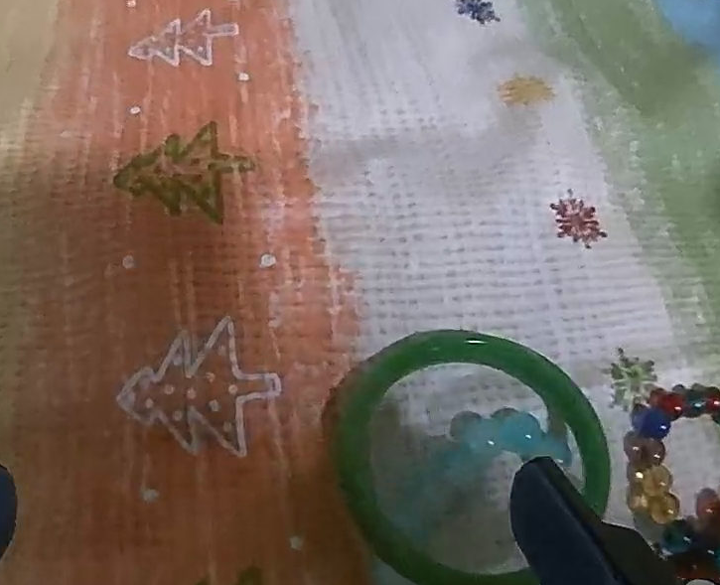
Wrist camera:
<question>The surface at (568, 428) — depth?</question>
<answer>About 16.6 cm from the camera.</answer>
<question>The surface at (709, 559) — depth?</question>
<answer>About 14.6 cm from the camera.</answer>
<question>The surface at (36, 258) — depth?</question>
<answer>About 16.3 cm from the camera.</answer>
